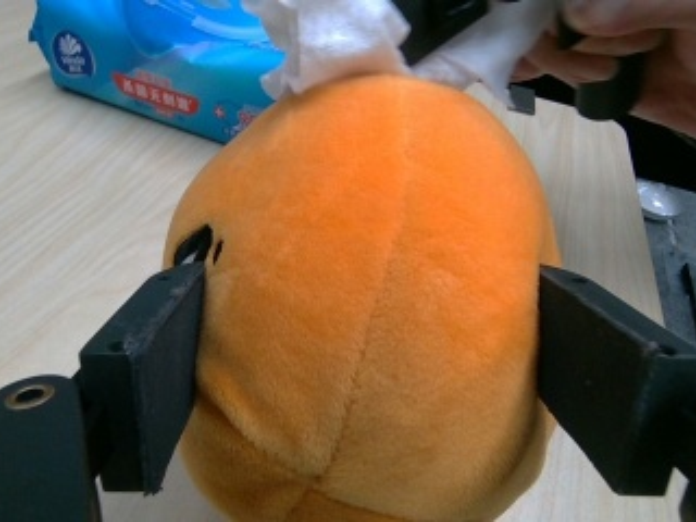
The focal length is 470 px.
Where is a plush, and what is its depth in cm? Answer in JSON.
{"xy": [370, 418], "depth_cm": 7.2}
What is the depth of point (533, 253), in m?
0.090
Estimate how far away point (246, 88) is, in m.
0.258
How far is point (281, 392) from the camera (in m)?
0.075
